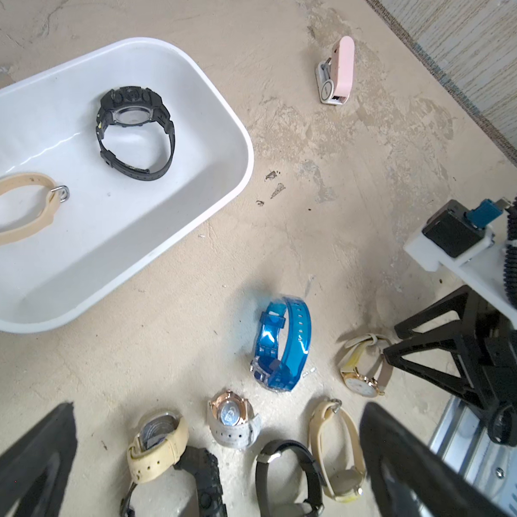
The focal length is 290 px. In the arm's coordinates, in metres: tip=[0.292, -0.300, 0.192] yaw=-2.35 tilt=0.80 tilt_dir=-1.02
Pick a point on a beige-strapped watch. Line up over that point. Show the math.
Beige-strapped watch: pixel (12, 210)
Where the gripper would land: (173, 373)
Offset right in the picture: about -0.145 m
Offset up in the picture: about 0.128 m
Picture right, in the arm's axes = (cos(yaw), sin(yaw)) = (cos(-2.35), sin(-2.35)) = (-0.703, -0.711)
Picture up, in the arm's axes = (-sin(yaw), cos(yaw)) = (0.711, -0.703)
Move = offset right * picture right + offset up * picture up = -0.145 * (-0.703, -0.711) + 0.128 * (0.711, -0.703) = (0.193, 0.013) m
Target = tip + move = (0.292, -0.300) + (0.193, 0.013) = (0.485, -0.287) m
Length of the move = sqrt(0.193^2 + 0.013^2) = 0.193 m
Lined up before moving (within 0.02 m)? 0.193 >= 0.02, so no
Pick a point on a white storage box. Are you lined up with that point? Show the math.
White storage box: pixel (34, 277)
Where the gripper would land: (173, 373)
Offset right in the picture: about -0.120 m
Offset up in the picture: about 0.074 m
Picture right, in the arm's axes = (cos(yaw), sin(yaw)) = (cos(-2.35), sin(-2.35)) = (-0.703, -0.711)
Picture up, in the arm's axes = (-sin(yaw), cos(yaw)) = (0.711, -0.703)
Move = offset right * picture right + offset up * picture up = -0.120 * (-0.703, -0.711) + 0.074 * (0.711, -0.703) = (0.137, 0.033) m
Target = tip + move = (0.292, -0.300) + (0.137, 0.033) = (0.429, -0.267) m
Length of the move = sqrt(0.137^2 + 0.033^2) = 0.141 m
Lined up (within 0.02 m)? 0.141 >= 0.02, so no
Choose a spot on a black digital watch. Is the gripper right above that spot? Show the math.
Black digital watch: pixel (133, 129)
Where the gripper would land: (173, 373)
Offset right in the picture: about -0.051 m
Offset up in the picture: about 0.222 m
Picture right, in the arm's axes = (cos(yaw), sin(yaw)) = (cos(-2.35), sin(-2.35)) = (-0.703, -0.711)
Picture up, in the arm's axes = (-sin(yaw), cos(yaw)) = (0.711, -0.703)
Move = offset right * picture right + offset up * picture up = -0.051 * (-0.703, -0.711) + 0.222 * (0.711, -0.703) = (0.194, -0.120) m
Target = tip + move = (0.292, -0.300) + (0.194, -0.120) = (0.486, -0.420) m
Length of the move = sqrt(0.194^2 + (-0.120)^2) = 0.228 m
Lined up (within 0.02 m)? 0.228 >= 0.02, so no
